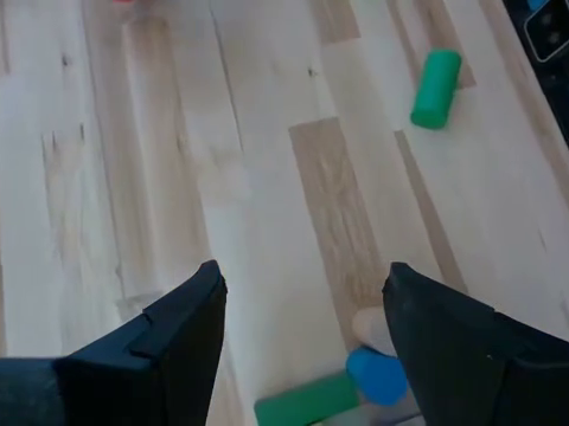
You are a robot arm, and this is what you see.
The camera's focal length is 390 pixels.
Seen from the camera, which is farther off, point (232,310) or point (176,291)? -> point (232,310)
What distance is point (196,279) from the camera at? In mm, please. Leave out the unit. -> 91
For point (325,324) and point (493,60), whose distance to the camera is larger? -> point (493,60)
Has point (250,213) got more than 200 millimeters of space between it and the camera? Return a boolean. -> true
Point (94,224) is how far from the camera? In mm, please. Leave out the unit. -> 318
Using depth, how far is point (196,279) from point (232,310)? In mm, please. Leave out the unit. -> 221
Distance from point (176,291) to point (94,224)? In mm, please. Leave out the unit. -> 271
